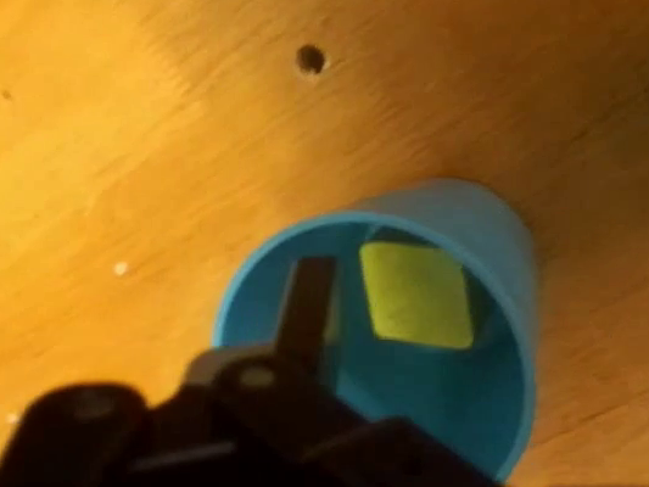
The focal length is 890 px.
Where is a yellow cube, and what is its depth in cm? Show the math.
Location: (419, 294)
Edge pixels: (365, 295), (470, 295)
Apparent size = 470 - 365 = 105 px
Actual size ≈ 3.1 cm
Depth = focal length * actual size / apparent size = 890 * 3.1 / 105 = 26.3 cm
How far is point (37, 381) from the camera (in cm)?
33.3
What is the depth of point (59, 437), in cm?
10.0
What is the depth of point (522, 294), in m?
0.210
